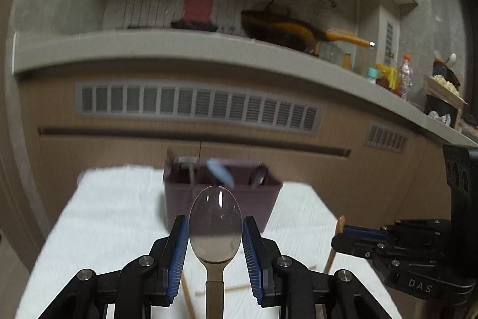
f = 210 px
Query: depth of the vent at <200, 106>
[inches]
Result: Estimated at 16.9 inches.
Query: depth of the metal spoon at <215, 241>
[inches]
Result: Estimated at 4.3 inches.
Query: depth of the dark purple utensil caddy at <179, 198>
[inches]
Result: Estimated at 11.7 inches.
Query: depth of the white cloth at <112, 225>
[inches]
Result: Estimated at 12.9 inches.
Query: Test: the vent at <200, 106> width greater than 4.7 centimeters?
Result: yes
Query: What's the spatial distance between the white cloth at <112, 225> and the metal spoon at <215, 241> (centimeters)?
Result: They're about 29.2 centimeters apart.
